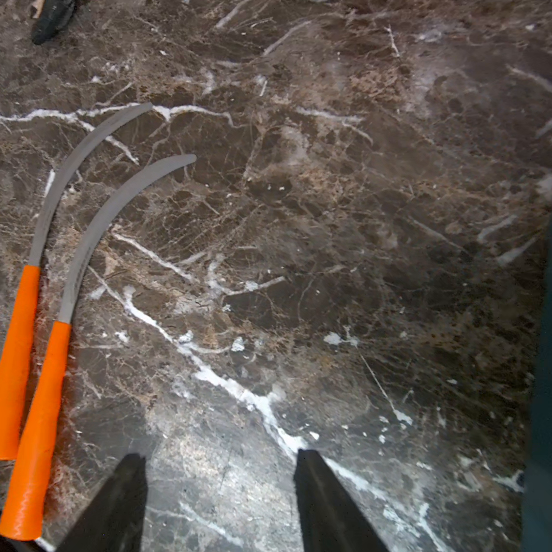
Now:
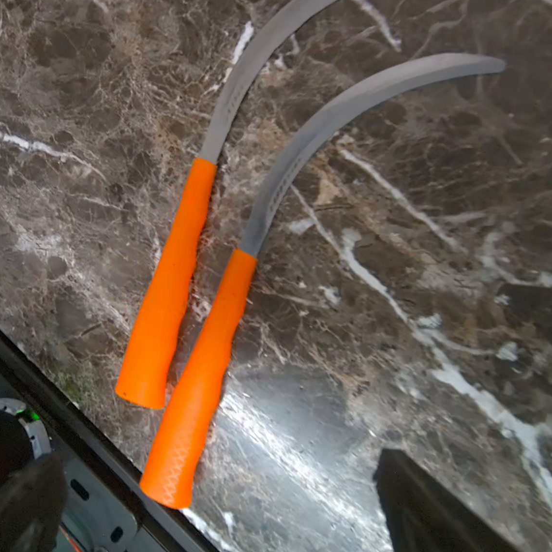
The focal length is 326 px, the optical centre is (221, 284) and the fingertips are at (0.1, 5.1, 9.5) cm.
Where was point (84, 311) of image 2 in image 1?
out of view
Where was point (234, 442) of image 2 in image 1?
[75, 474]
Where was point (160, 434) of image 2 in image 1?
[13, 479]
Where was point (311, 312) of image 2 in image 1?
[112, 353]
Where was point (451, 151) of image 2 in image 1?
[177, 217]
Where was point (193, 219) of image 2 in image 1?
[27, 307]
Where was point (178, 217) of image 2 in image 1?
[16, 308]
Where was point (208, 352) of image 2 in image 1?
[42, 403]
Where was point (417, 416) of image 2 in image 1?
[191, 412]
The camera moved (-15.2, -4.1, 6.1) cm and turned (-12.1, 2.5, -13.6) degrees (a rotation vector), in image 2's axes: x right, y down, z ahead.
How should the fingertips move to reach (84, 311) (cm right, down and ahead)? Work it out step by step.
Same point in image 1: out of view, so can't triangulate
Estimated depth: about 22.7 cm
Right of the camera = (x - centre x) * depth / focal length = (84 - 221) * 22.7 / 326 = -9.5 cm
Down from the camera = (y - centre y) * depth / focal length = (311 - 284) * 22.7 / 326 = 1.9 cm
Offset = (right, down, depth) - fingertips = (-9.5, 1.9, 22.7) - (0.1, 5.1, 9.5) = (-9.6, -3.2, 13.2) cm
Between the fingers? no
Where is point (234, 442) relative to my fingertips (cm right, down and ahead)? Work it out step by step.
Same point in image 1: (75, 474)
Lens distortion: small
With the camera's turn undone = (75, 474) rotated by (12.1, -2.5, 13.6) degrees = (40, 357)
Disparity in x = 40 - 234 = -194 px
Pixels from centre = 40 - 221 = -181 px
Depth = (focal length * move right - pixels from centre * move ahead) / disparity = (326 * (-15.2) - (-181) * 6.1) / (-194) = (-4955.2 - (-1104.1)) / (-194) = -3851.1 / (-194) = 19.9 cm
Right of the camera: about 0.8 cm
Down from the camera: about 9.0 cm
Offset = (right, down, depth) - fingertips = (0.8, 9.0, 19.9) - (0.1, 5.1, 9.5) = (0.7, 3.9, 10.4) cm
Between the fingers? no
